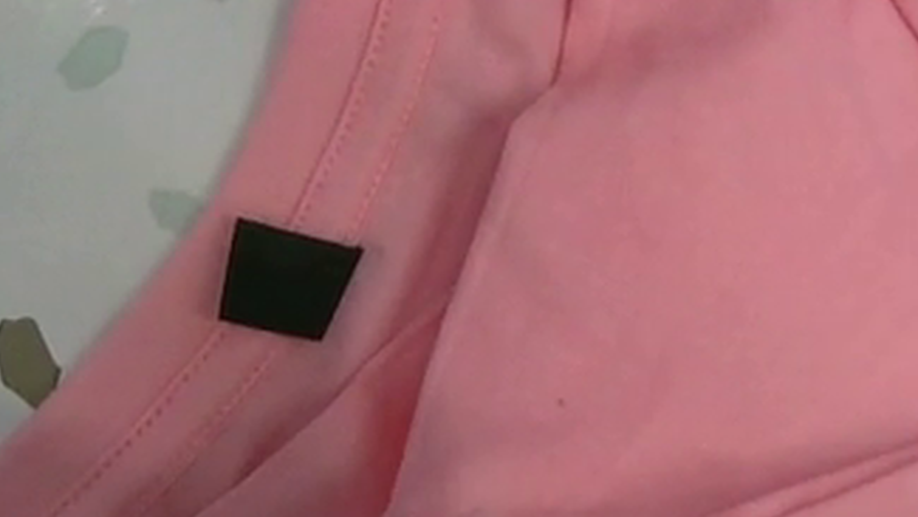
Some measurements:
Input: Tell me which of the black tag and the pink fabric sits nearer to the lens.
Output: black tag
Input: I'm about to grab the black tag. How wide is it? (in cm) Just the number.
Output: 1.8
